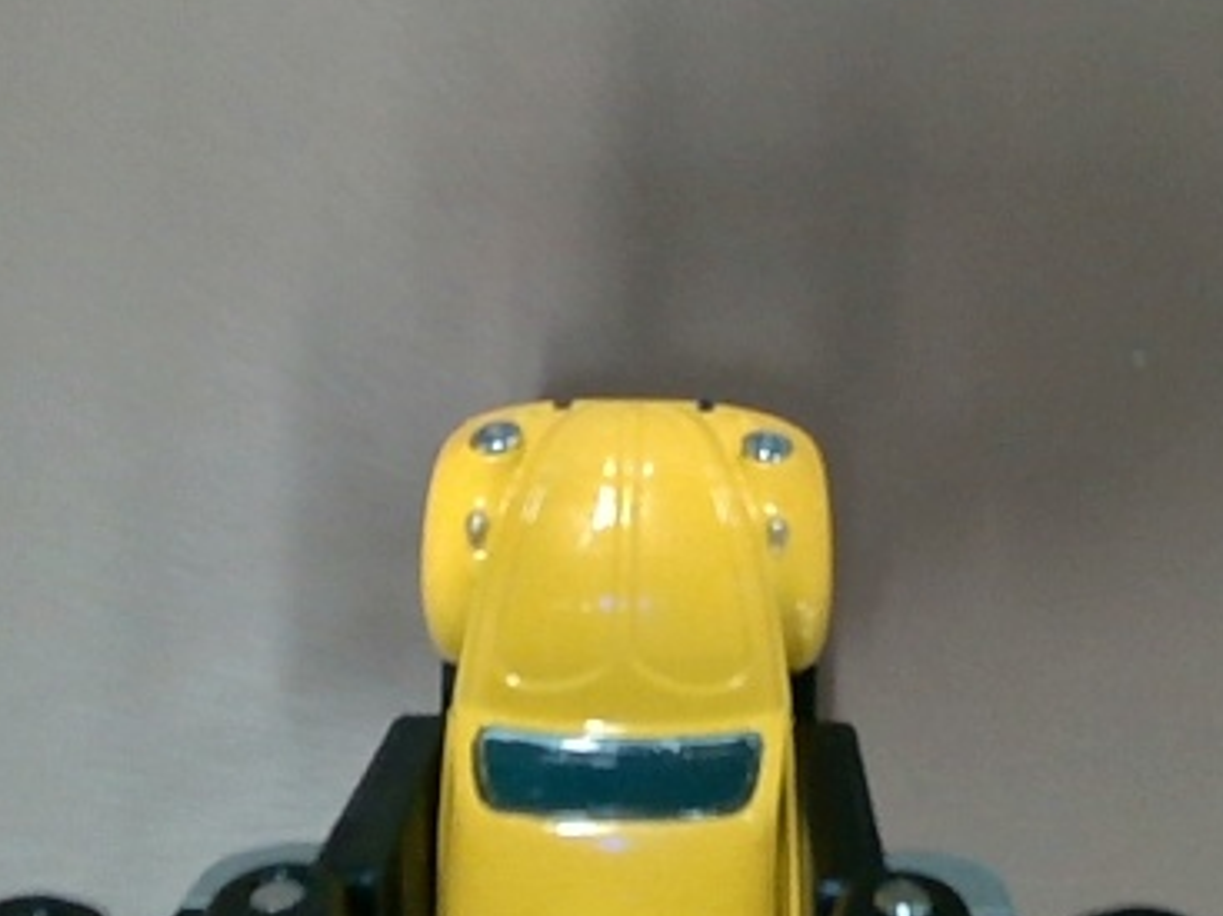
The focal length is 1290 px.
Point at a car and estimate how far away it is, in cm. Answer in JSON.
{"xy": [618, 651], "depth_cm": 13.6}
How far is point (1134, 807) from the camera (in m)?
0.20
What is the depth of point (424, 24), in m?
0.20
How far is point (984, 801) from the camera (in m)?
0.20
